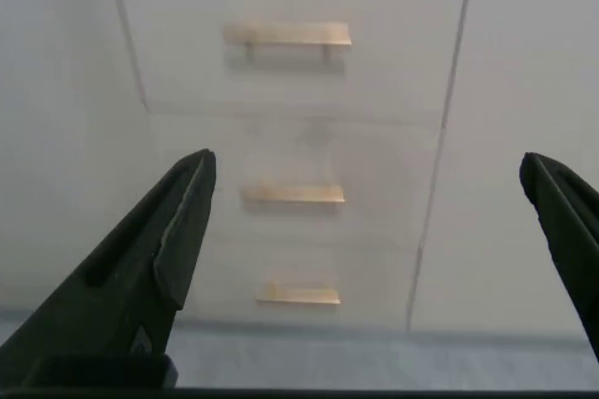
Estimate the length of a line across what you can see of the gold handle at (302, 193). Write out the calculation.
True size ≈ 15.5 cm
Opposite edges: (241, 193), (343, 193)
Size in the image = 343 − 241 = 102 px
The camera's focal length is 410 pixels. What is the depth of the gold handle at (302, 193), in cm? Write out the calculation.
Distance from the camera = focal length × true size / size in the image = 410 × 15.5 / 102 = 62.3 cm
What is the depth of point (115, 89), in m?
0.52
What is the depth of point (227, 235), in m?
0.67
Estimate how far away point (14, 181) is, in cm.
62.2
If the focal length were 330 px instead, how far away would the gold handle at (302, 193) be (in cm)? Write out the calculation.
Distance from the camera = focal length × true size / size in the image = 330 × 15.5 / 102 = 50.1 cm
